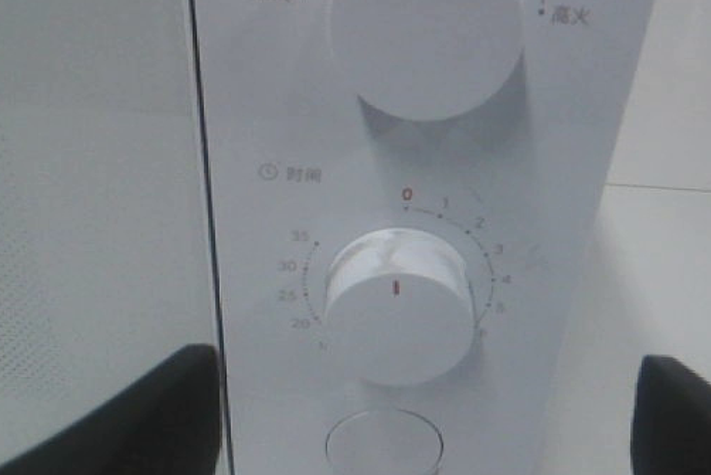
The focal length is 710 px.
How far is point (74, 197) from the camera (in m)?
0.160
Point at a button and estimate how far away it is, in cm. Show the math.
Pixel: (385, 451)
Endpoints: (326, 456), (443, 442)
Span in pixels = √((443 − 326)² + (456 − 442)²) = 118 px
Physical span ≈ 3.4 cm
Depth = focal length × physical span ÷ span in pixels = 710 × 3.4 ÷ 118 = 20.5 cm
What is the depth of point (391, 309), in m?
0.161
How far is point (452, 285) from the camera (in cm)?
16.1
